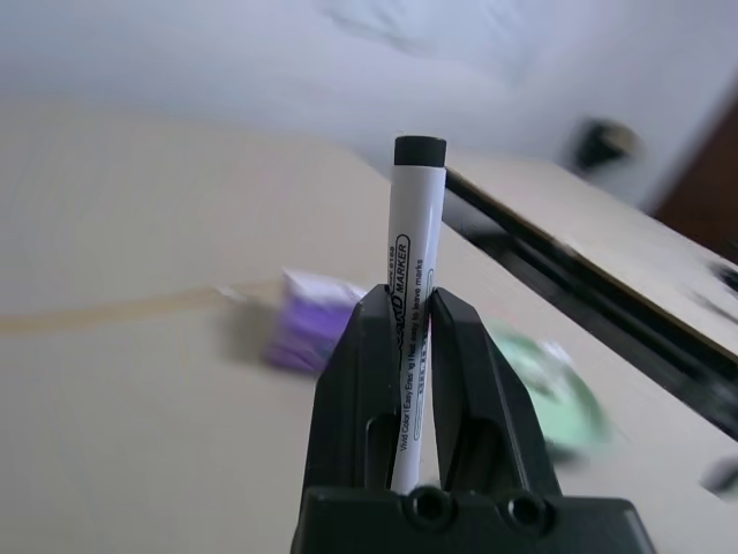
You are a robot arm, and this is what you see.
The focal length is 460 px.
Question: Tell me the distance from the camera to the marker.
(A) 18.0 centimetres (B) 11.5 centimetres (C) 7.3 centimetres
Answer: (B)

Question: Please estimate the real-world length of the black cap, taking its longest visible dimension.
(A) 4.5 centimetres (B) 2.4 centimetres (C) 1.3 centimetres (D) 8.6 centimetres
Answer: (C)

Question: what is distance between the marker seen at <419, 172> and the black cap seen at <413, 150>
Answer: 0.6 centimetres.

